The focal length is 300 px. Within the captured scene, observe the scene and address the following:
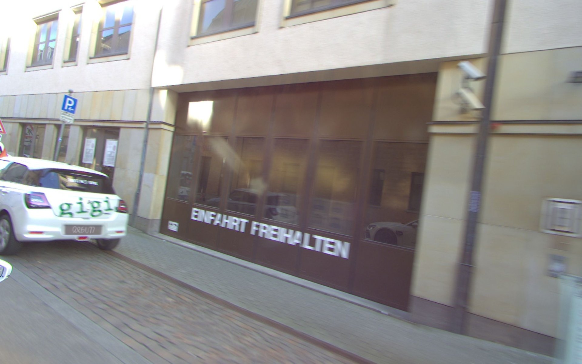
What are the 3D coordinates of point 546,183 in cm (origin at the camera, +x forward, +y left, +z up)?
(405, -344, 9)

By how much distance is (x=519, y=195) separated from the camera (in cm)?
421

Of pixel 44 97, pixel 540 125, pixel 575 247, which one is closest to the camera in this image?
pixel 575 247

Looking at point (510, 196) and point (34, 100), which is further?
point (34, 100)

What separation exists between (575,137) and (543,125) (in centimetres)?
37

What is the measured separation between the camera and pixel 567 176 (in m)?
3.94

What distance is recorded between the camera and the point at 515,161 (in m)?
4.25

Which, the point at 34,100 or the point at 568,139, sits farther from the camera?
the point at 34,100

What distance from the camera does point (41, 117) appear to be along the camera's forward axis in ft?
39.3

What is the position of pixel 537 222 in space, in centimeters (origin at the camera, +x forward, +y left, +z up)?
(406, -334, -42)

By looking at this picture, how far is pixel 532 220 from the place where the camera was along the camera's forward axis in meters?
4.11

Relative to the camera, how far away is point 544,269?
400 centimetres

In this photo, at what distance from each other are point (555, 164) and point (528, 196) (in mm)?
497

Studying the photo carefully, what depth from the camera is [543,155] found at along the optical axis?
410 cm

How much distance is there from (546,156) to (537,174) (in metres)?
0.25

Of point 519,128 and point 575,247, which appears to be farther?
point 519,128

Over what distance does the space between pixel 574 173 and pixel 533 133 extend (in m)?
0.69

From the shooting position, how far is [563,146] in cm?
399

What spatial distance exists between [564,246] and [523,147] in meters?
1.36

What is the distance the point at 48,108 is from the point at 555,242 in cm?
1563

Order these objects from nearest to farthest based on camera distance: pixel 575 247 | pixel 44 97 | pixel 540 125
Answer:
1. pixel 575 247
2. pixel 540 125
3. pixel 44 97

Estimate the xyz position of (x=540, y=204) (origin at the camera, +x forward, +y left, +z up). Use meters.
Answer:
(4.07, -3.38, -0.19)

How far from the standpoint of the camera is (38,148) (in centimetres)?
1240
